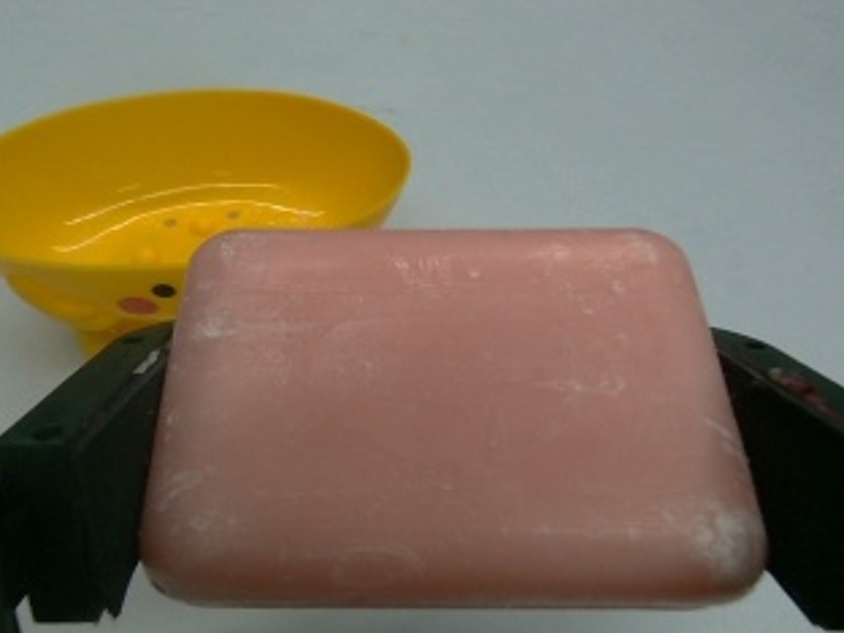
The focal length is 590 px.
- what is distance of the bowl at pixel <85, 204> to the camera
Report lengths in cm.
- 18.4 cm
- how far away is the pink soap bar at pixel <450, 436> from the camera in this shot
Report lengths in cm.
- 7.2 cm
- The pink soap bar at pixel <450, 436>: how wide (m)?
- 0.049 m
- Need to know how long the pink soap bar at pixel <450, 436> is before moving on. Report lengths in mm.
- 73 mm
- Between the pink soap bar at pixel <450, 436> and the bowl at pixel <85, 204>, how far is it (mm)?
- 159 mm
